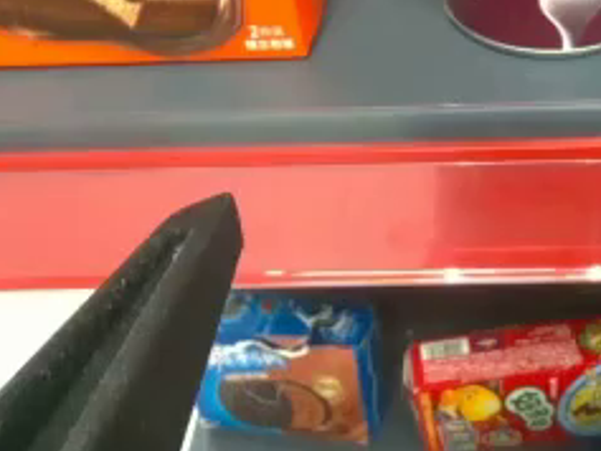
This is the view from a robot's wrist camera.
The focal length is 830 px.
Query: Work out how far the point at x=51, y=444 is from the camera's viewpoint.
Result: 3.6 inches
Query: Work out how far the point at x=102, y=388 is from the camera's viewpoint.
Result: 3.7 inches
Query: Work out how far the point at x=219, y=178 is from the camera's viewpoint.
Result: 10.6 inches
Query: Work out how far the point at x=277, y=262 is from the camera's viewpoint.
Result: 10.4 inches
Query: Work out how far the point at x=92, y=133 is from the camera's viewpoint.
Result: 11.1 inches
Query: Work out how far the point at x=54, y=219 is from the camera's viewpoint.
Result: 11.0 inches
